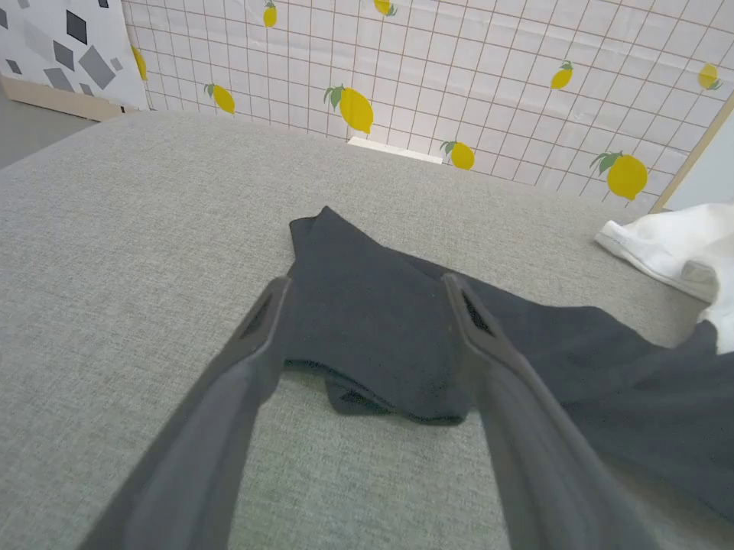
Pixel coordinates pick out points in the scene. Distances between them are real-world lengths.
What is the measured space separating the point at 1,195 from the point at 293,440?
0.933 ft

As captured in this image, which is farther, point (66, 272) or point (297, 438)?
point (66, 272)

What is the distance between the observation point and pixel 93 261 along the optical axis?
21.2cm

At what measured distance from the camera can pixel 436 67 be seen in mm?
757

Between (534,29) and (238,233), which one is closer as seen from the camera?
(238,233)

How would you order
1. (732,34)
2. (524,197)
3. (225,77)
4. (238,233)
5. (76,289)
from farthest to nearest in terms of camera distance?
1. (225,77)
2. (732,34)
3. (524,197)
4. (238,233)
5. (76,289)

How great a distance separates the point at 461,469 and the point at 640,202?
903 mm

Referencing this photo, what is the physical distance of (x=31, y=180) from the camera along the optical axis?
0.883 feet

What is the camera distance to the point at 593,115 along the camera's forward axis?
2.431 ft

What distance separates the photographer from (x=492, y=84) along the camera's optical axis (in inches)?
29.58

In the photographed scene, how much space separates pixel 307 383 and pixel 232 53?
91.9cm

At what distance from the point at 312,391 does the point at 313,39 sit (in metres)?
0.829

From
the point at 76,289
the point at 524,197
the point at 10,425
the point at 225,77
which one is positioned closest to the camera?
the point at 10,425

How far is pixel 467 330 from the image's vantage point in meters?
0.096

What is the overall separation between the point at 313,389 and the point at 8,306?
165 mm

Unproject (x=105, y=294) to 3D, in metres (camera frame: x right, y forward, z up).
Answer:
(-0.140, 0.195, -0.010)

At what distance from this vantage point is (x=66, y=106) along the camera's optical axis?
1058 millimetres

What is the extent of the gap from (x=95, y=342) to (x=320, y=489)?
0.411 ft

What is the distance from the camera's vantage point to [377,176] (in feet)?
1.063

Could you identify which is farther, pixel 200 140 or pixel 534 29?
pixel 534 29

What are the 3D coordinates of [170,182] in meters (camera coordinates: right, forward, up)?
(-0.152, 0.281, 0.072)

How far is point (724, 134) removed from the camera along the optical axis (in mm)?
852

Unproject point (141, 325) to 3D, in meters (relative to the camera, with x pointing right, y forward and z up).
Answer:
(-0.112, 0.183, -0.025)
